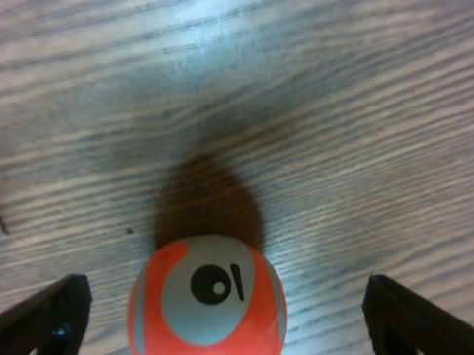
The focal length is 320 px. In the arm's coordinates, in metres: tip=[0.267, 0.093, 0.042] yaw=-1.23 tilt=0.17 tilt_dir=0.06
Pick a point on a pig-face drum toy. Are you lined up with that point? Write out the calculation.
Pig-face drum toy: pixel (208, 304)
Spot straight below the gripper: (221, 288)
Error right in the picture ≈ -0.004 m
Error up in the picture ≈ -0.003 m
Picture right, in the arm's axes = (cos(yaw), sin(yaw)) = (cos(-1.23), sin(-1.23)) = (0.334, -0.942)
Picture up, in the arm's axes = (-sin(yaw), cos(yaw)) = (0.942, 0.334)
Move = error right × picture right + error up × picture up = -0.004 × (0.334, -0.942) + (-0.003) × (0.942, 0.334) = (-0.004, 0.003) m
Target = tip + move = (0.267, 0.093) + (-0.004, 0.003) = (0.263, 0.096) m
Length of the move = √((-0.004)² + 0.003²) = 0.005 m
Lined up (within 0.02 m)? 0.005 < 0.02, so yes
